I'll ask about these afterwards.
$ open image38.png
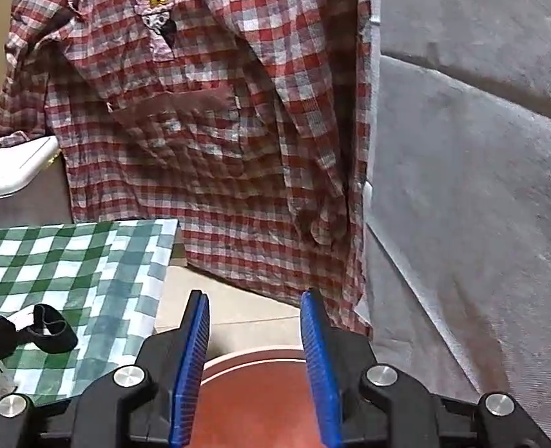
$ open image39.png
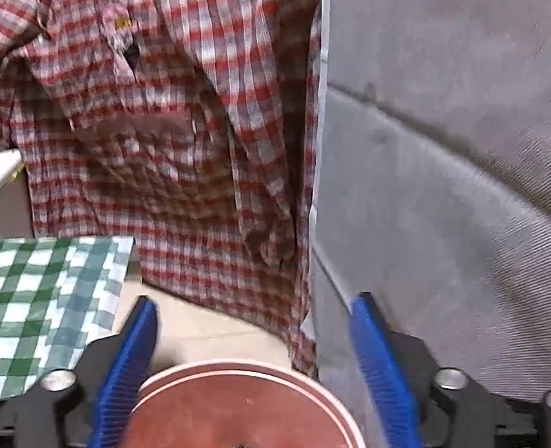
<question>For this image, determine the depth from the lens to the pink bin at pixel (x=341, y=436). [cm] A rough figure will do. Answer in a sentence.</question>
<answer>Its depth is about 34 cm.</answer>
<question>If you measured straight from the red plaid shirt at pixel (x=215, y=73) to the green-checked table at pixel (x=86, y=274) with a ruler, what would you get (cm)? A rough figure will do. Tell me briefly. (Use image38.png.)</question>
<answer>Best guess: 37 cm.</answer>
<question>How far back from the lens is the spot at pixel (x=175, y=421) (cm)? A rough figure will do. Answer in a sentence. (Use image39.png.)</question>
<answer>It's roughly 40 cm from the lens.</answer>
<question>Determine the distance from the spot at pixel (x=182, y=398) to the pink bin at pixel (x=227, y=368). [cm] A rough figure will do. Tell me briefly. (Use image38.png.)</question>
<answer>About 32 cm.</answer>
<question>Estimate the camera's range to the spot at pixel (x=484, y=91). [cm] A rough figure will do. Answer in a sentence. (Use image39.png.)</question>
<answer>That's 16 cm.</answer>
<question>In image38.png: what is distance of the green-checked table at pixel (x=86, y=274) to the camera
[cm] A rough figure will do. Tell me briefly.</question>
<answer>44 cm.</answer>
